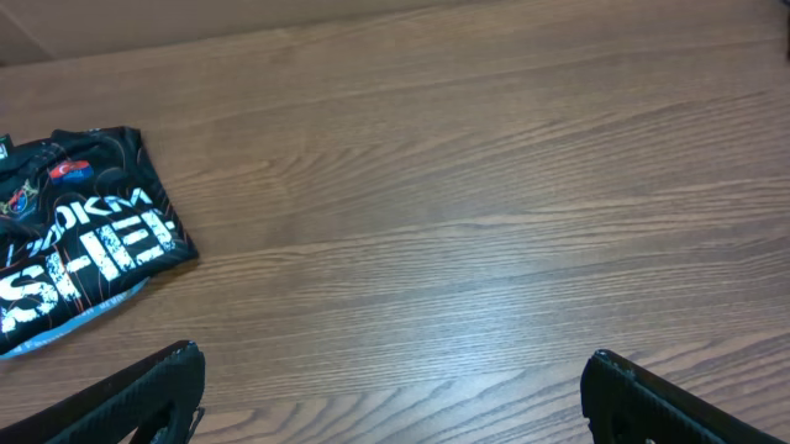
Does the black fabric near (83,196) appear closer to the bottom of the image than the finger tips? No.
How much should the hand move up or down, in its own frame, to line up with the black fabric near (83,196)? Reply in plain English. Go 8.0 cm down.
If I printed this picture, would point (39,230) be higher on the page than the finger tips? Yes.
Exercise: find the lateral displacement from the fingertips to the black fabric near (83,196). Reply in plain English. About 31.6 cm left, I think.
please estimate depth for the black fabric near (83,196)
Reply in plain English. Depth: 40.0 cm.
